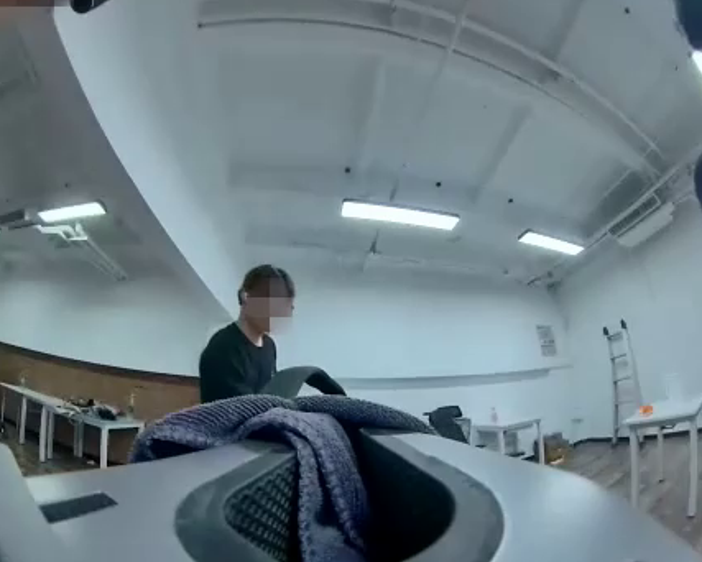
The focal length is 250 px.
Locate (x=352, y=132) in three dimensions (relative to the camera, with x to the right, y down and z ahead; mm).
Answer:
(21, -1467, 2277)

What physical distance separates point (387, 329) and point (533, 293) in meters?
3.105

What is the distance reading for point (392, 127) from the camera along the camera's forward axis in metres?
2.236

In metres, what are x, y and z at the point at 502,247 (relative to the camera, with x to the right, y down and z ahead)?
(2.400, -0.567, 3.622)

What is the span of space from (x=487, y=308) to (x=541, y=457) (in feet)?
7.824

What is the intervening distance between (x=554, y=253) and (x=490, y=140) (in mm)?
2679

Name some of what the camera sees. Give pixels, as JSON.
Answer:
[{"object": "cloth", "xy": [311, 520]}]

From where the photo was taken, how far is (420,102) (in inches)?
79.21

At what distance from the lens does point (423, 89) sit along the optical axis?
1905 millimetres

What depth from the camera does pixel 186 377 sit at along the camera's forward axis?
2702mm

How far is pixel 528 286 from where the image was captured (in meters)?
4.199

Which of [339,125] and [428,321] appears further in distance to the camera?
[428,321]

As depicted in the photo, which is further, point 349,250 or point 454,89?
point 349,250

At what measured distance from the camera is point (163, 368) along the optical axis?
104.45 inches

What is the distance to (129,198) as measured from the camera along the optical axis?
114.7 centimetres

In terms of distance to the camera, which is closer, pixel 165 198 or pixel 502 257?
pixel 165 198

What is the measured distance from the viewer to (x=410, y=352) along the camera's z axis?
332.1cm

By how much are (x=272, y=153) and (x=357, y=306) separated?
221.8 centimetres
